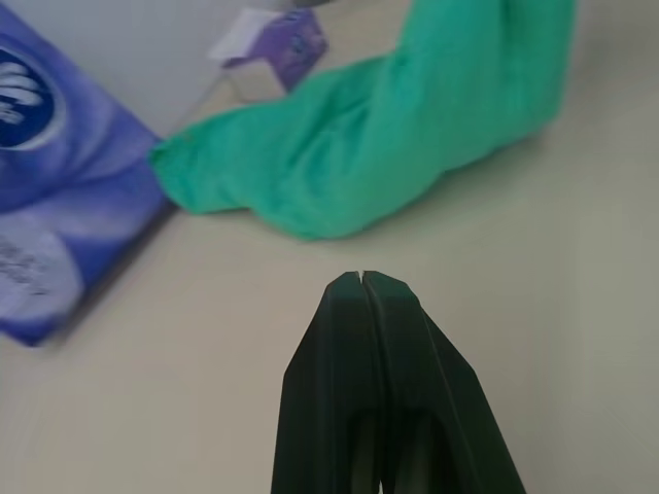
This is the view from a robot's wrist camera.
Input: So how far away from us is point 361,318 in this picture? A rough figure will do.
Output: 7 centimetres
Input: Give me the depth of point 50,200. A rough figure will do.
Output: 38 centimetres
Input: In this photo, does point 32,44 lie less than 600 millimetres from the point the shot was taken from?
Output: Yes
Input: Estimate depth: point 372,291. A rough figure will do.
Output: 8 centimetres
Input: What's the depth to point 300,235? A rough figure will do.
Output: 32 centimetres
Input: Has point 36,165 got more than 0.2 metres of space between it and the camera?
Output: Yes
